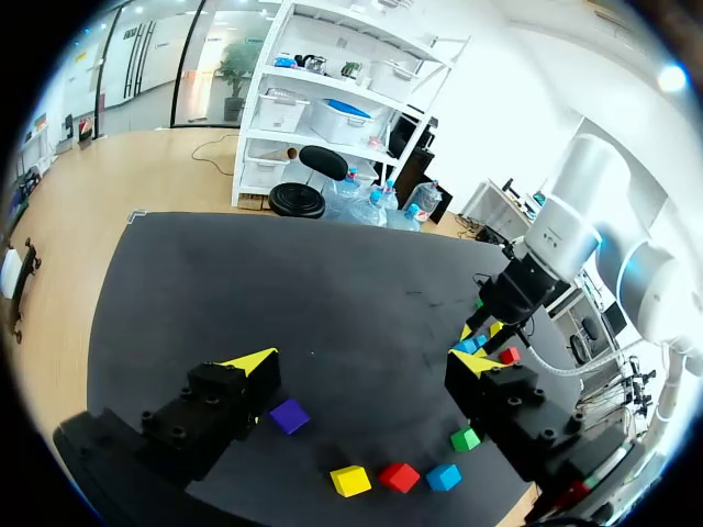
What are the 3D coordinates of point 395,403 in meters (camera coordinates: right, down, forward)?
(0.045, 0.181, 0.270)

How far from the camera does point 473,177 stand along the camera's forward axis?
95.47 inches

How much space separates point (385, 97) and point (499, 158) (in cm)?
190.6

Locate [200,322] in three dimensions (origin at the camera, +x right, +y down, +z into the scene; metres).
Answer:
(-0.203, 0.067, 0.233)

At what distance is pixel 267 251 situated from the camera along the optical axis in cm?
35.1

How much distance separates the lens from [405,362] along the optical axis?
1.049 feet

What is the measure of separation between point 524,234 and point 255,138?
3.171m

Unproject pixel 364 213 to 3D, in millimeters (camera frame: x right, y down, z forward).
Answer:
(9, -315, 1301)

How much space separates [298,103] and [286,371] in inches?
53.43

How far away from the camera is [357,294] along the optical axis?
0.372m

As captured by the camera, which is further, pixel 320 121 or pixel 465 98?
pixel 465 98

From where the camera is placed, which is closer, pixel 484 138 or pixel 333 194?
pixel 333 194

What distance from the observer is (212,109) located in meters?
2.039

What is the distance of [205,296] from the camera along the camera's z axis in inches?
10.13

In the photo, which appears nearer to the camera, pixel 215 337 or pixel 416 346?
pixel 215 337

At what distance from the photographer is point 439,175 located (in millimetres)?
2351

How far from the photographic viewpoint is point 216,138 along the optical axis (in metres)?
1.967

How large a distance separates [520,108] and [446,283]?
110.47 inches

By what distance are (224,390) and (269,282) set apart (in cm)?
27.4

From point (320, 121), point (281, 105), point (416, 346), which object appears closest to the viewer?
point (416, 346)

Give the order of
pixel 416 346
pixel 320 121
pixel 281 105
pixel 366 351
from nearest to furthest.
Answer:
pixel 366 351
pixel 416 346
pixel 281 105
pixel 320 121

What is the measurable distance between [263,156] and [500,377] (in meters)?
1.614

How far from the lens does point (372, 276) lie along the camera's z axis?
41.5 centimetres
